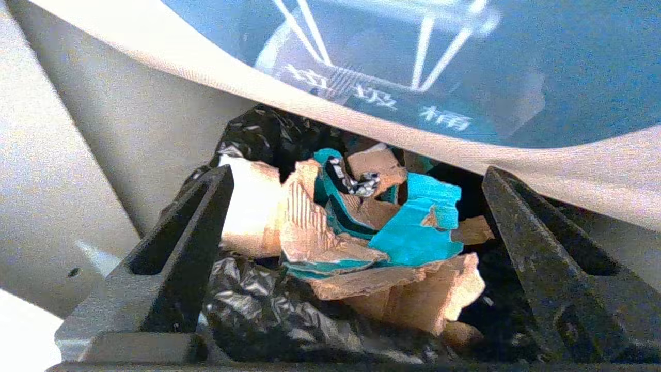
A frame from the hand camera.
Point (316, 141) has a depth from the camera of 349 mm.
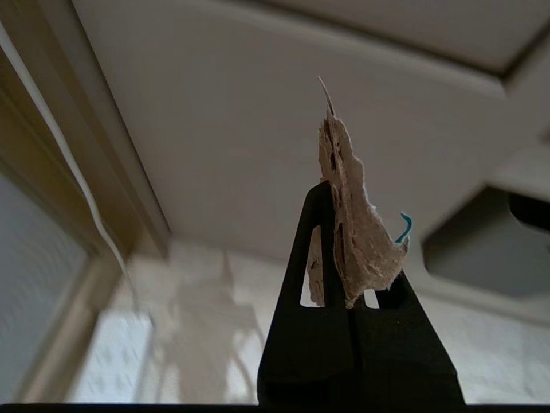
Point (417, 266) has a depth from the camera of 770 mm.
